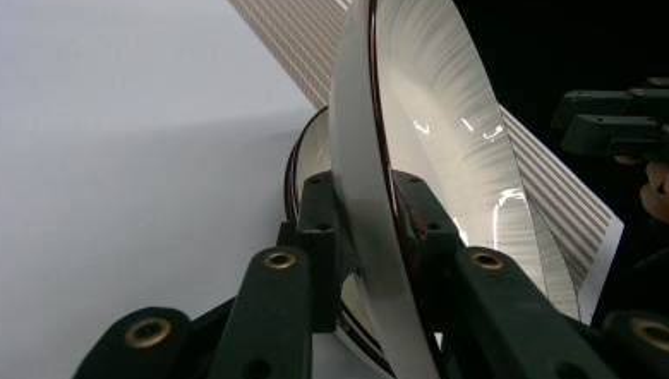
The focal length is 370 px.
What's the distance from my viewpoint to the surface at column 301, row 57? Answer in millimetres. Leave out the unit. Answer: 305
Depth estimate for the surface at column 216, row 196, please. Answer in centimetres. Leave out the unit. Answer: 18.5
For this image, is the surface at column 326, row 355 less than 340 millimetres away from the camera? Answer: yep
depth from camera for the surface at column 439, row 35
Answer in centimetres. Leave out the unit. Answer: 18.1
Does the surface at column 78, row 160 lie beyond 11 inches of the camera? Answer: nope
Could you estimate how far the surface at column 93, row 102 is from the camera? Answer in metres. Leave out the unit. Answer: 0.183
